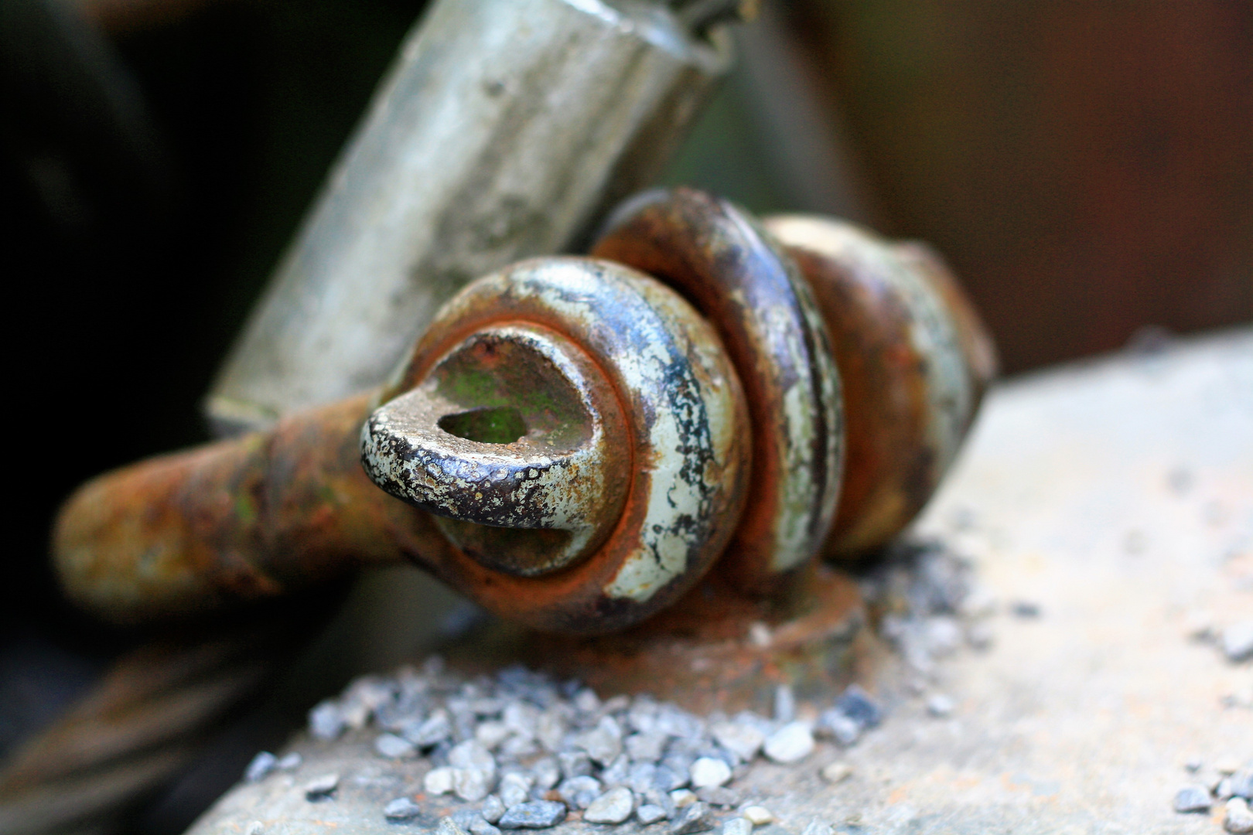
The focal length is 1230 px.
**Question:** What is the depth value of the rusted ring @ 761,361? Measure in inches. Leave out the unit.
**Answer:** 6

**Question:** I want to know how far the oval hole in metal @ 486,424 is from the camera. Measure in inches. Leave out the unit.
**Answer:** 6

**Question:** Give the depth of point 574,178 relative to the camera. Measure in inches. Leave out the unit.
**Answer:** 8

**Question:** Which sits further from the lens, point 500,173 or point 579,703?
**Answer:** point 500,173

